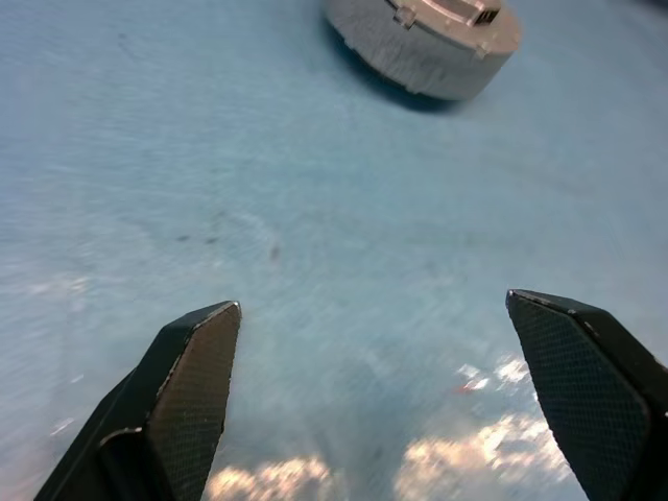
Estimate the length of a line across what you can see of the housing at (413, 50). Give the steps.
True size ≈ 8.1 cm
Opposite edges: (353, 50), (516, 50)
Apparent size = 516 − 353 = 163 px
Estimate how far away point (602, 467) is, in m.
0.070
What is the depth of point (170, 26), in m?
0.172
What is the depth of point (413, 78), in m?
0.197
